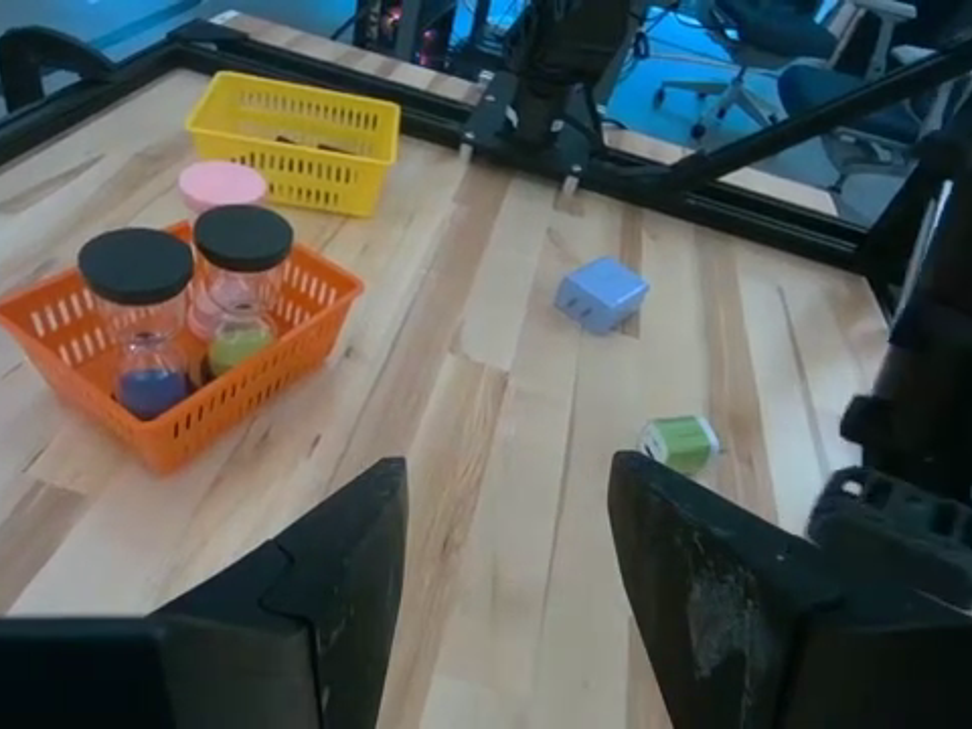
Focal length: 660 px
(1) To drag the pink cap at (x=219, y=183) away from the centre of the photo, which way should it be pulled, right or left?
A: right B: left
Solution: B
(2) From the viewpoint of someone looking back toward the camera, is the small blue block at (x=602, y=290) left of the pink cap at (x=219, y=183)?
A: no B: yes
Solution: B
(3) Sorting detections by x ascending, would the orange basket at (x=49, y=316) come before or after an object sitting exactly at the image centre?
A: after B: before
Solution: B
